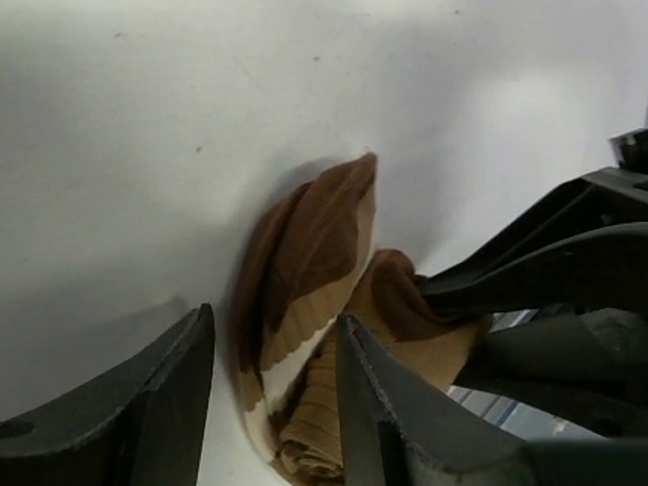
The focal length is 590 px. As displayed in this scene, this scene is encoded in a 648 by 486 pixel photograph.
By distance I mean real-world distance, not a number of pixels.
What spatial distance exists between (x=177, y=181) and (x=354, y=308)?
76mm

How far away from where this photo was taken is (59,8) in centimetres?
11.7

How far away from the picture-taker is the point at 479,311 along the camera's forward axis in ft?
0.598

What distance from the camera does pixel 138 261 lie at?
14.2cm

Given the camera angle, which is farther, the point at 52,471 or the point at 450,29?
the point at 450,29

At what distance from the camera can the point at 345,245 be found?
0.183m

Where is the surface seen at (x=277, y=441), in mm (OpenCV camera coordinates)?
(-15, 62, 183)

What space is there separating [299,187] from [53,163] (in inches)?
2.95

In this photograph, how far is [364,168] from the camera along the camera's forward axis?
0.604ft

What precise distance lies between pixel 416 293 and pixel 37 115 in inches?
5.01

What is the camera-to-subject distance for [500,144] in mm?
322

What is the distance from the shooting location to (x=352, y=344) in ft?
0.387

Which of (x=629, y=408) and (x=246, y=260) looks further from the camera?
(x=246, y=260)

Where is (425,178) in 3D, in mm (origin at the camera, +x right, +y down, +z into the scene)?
(43, -28, 258)

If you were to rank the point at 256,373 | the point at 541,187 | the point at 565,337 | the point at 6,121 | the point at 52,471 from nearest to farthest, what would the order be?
1. the point at 52,471
2. the point at 6,121
3. the point at 256,373
4. the point at 565,337
5. the point at 541,187

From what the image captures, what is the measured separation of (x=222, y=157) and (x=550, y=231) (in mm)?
105

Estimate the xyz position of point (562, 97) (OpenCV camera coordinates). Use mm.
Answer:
(157, -96, 398)

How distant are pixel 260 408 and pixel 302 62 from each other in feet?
0.344

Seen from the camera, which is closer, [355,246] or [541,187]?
[355,246]

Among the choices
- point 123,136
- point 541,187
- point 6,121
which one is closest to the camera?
point 6,121

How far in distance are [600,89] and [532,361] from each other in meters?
0.365

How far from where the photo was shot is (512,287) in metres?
0.168

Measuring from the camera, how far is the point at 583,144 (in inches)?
18.14
